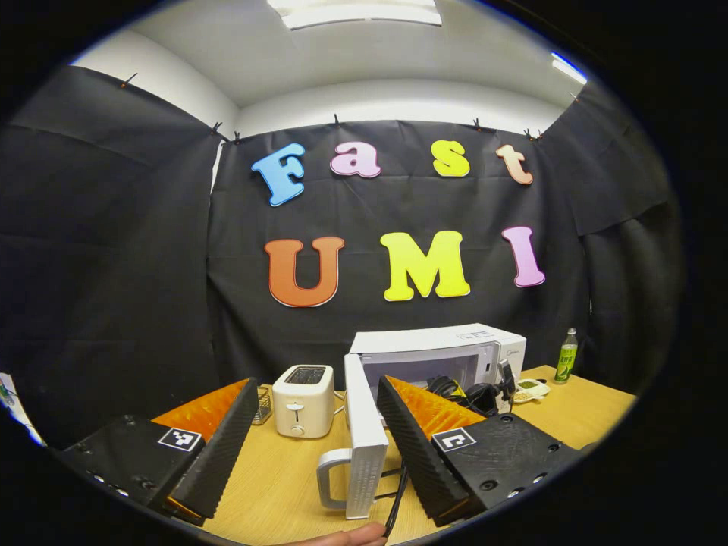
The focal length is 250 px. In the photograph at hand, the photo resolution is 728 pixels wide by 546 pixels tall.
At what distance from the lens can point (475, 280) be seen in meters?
0.841

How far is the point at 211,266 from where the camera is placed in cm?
81.5

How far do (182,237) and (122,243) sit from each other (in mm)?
251

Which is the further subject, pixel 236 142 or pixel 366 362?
pixel 236 142

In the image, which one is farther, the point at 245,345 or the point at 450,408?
the point at 245,345

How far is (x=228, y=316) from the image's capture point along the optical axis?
0.787 meters

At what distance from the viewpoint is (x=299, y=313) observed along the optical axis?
31.86 inches

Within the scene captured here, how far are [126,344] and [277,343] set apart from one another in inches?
20.78

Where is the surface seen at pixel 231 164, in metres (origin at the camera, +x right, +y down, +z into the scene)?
(-0.596, -0.587, 0.906)

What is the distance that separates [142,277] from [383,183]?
3.130ft

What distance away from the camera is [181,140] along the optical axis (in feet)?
2.167

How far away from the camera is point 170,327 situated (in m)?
0.580

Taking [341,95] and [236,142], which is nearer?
[236,142]

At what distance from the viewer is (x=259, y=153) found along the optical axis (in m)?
0.930

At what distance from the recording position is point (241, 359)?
2.509ft

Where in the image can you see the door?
(366, 439)

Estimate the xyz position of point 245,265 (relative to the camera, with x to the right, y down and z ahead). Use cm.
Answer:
(-44.2, -3.2, 82.8)

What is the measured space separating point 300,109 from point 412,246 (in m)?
1.382
